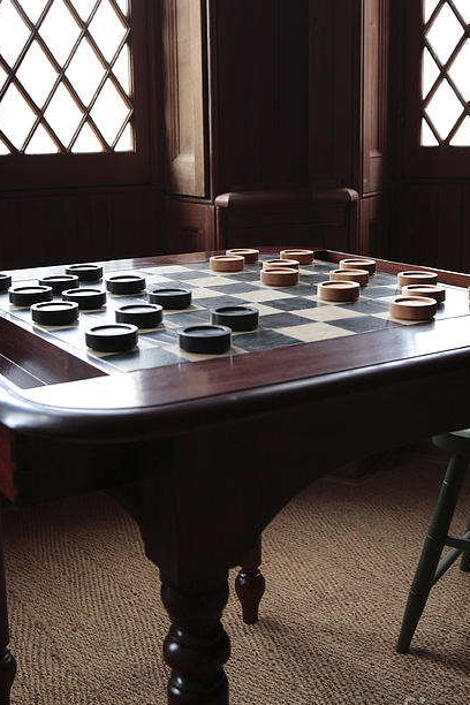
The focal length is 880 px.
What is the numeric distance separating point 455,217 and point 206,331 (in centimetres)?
186

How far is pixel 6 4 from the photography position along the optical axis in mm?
2416

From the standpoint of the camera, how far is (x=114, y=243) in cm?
271

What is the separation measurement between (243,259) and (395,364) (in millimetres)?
739

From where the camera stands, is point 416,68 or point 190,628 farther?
point 416,68

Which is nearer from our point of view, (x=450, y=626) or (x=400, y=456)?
(x=450, y=626)

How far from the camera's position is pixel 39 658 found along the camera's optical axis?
185 cm

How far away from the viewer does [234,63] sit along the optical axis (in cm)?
254

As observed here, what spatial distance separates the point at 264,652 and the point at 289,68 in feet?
5.47

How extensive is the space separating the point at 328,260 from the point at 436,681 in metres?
0.87

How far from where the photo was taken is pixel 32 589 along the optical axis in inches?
83.2

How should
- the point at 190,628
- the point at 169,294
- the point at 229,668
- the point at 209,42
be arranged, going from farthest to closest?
the point at 209,42, the point at 229,668, the point at 169,294, the point at 190,628

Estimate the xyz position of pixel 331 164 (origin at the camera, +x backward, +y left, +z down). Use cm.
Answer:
(-266, -30, -58)

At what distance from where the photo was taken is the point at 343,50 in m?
2.59

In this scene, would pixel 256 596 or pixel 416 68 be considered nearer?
pixel 256 596

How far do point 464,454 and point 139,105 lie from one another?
1593 millimetres

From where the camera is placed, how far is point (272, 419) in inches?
38.0

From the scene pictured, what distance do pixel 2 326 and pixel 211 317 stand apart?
1.04 feet

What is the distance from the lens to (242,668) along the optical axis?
5.91 ft

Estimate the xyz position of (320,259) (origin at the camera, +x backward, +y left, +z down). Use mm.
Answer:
(-1874, -185, -200)

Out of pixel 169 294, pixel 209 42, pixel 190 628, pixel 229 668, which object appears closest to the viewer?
pixel 190 628

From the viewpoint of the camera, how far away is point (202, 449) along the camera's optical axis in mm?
918

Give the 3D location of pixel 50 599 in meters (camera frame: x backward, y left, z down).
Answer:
(-2.07, 0.42, 0.56)
